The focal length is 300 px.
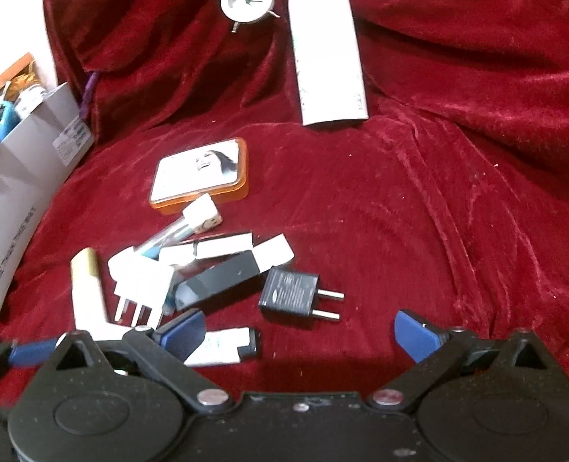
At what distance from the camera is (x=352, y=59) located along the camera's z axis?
0.242 m

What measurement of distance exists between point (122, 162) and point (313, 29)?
0.252 metres

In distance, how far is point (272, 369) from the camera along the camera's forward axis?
0.508 ft

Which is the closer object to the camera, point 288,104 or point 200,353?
point 200,353

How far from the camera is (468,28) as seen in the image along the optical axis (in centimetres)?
18.9

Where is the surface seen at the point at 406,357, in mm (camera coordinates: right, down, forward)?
(65, 68, 141)

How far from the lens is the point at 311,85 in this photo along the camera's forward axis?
25.4 centimetres

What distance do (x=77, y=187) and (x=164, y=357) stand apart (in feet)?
1.091

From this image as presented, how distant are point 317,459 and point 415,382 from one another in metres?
0.032

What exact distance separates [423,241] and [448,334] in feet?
0.343

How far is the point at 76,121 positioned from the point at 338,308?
1.459ft

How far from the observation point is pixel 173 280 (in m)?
0.180

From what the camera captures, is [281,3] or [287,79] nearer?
[281,3]

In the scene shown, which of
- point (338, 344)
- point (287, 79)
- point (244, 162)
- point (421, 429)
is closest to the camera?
point (421, 429)

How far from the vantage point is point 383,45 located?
0.249 m

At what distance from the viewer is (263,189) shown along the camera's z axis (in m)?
0.233

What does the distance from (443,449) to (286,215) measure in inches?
7.31

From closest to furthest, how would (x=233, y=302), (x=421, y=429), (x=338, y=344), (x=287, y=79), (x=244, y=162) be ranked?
1. (x=421, y=429)
2. (x=338, y=344)
3. (x=233, y=302)
4. (x=244, y=162)
5. (x=287, y=79)

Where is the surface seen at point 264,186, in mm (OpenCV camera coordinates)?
(-16, -35, 235)

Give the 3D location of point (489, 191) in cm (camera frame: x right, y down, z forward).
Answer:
(14.9, -3.0, 18.0)

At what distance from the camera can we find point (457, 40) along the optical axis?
200mm

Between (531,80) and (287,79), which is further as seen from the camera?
(287,79)

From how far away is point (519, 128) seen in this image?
0.161 meters
